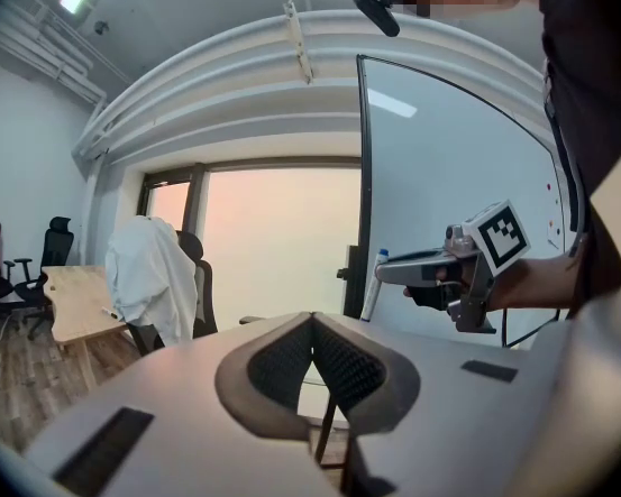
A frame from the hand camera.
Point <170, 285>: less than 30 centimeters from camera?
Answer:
no
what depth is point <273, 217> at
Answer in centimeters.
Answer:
119.8 centimeters
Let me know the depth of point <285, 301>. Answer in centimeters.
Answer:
118.9 centimeters
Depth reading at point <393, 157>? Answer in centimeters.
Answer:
31.9 centimeters
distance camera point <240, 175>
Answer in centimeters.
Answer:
123.8 centimeters
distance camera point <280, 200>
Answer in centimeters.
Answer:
119.0 centimeters
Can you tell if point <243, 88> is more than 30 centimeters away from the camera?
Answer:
yes
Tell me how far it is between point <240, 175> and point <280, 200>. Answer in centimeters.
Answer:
42.2 centimeters
